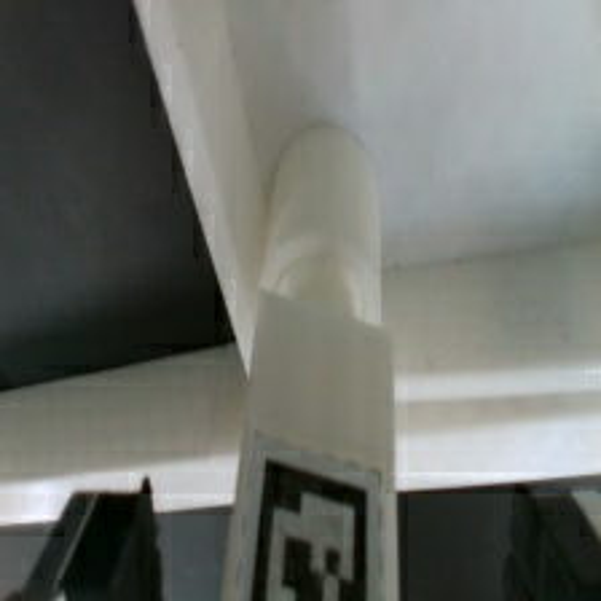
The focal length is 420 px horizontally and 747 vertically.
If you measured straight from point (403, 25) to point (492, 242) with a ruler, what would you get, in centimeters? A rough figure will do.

It comes to 5 centimeters.

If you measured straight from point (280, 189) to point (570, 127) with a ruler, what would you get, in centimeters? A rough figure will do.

It comes to 8 centimeters.

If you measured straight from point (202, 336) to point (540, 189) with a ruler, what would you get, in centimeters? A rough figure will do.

It comes to 13 centimeters.

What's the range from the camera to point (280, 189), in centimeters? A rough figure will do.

12 centimeters or so.

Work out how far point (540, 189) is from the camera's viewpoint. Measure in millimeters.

Somewhere near 123 millimeters.

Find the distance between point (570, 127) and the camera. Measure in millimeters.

Roughly 114 millimeters from the viewpoint.

